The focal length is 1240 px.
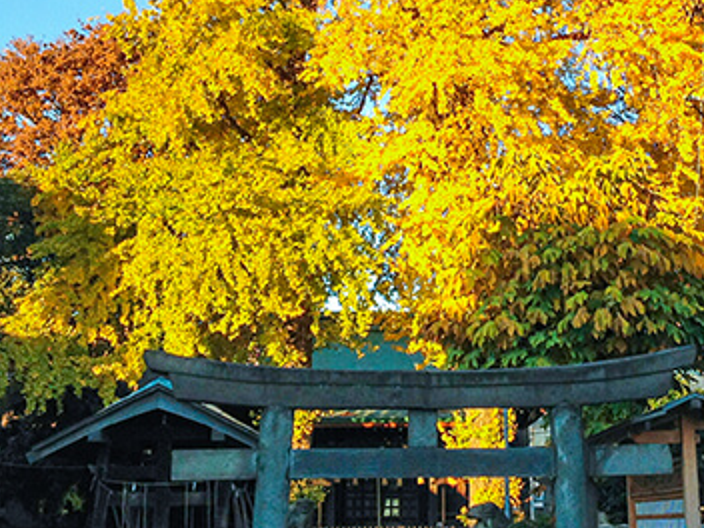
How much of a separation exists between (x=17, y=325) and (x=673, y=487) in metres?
18.6

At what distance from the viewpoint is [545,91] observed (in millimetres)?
21563

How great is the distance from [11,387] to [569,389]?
26.7 metres

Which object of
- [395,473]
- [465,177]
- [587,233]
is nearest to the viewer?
[395,473]

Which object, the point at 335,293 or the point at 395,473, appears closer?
the point at 395,473

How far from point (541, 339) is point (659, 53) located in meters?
6.96

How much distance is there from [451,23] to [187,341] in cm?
784

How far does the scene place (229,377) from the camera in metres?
9.79

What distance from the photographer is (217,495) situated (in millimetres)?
14807

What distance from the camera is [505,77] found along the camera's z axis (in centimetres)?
2045

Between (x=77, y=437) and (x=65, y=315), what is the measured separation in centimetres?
1426

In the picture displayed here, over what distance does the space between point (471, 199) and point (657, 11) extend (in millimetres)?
4905

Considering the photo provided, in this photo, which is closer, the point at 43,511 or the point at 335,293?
the point at 335,293

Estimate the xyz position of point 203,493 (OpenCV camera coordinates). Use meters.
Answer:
(-1.94, 2.98, 16.75)

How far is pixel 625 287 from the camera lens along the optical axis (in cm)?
1665

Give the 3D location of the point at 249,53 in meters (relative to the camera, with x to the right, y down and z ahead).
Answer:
(-2.06, -4.24, 24.90)

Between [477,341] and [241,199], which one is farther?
[241,199]

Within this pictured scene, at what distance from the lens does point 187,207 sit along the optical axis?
2427cm

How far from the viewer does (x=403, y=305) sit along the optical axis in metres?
24.4

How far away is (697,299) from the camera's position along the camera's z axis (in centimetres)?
1662

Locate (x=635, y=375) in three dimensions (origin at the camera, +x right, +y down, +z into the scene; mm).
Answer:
(2312, 905, 10127)

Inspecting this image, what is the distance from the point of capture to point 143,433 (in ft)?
46.6

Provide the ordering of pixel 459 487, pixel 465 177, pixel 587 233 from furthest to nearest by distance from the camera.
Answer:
1. pixel 459 487
2. pixel 465 177
3. pixel 587 233
